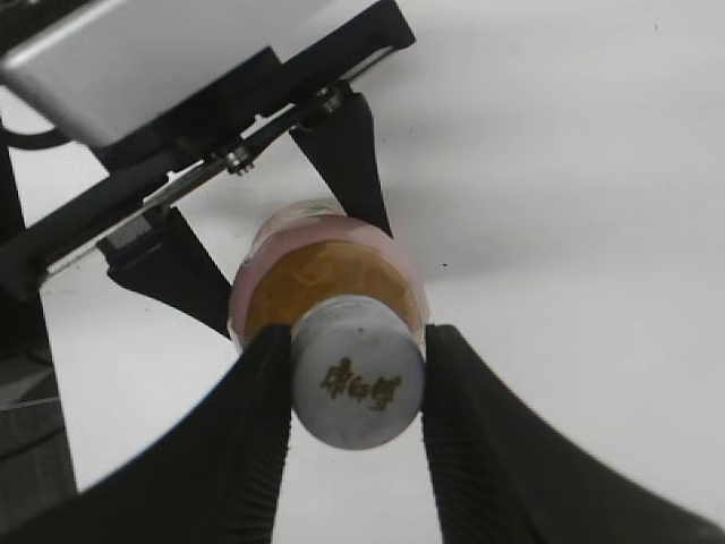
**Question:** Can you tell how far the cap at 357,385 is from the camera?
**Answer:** I'd estimate 11 centimetres.

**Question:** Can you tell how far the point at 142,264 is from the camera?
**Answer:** I'd estimate 18 centimetres.

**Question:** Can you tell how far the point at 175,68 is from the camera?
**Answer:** I'd estimate 11 centimetres.

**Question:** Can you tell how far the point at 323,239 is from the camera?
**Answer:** I'd estimate 16 centimetres.

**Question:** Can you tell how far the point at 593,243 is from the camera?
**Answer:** I'd estimate 36 centimetres.

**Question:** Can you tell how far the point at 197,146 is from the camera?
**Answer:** I'd estimate 16 centimetres.

